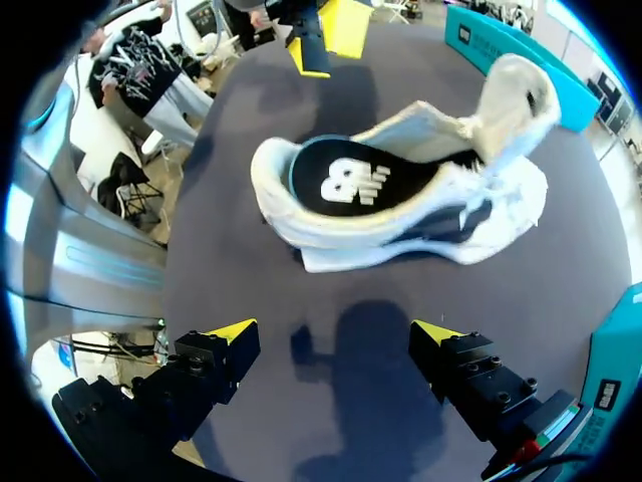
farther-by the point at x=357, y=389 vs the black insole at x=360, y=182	0.028 metres.
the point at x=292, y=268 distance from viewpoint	0.214 metres.
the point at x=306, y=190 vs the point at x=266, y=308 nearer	The point at x=306, y=190.
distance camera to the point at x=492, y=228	0.141 metres.
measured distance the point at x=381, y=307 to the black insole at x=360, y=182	0.115 metres.
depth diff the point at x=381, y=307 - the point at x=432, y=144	0.053 metres.
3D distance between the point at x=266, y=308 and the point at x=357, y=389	0.124 metres.
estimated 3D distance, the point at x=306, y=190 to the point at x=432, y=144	0.102 metres.
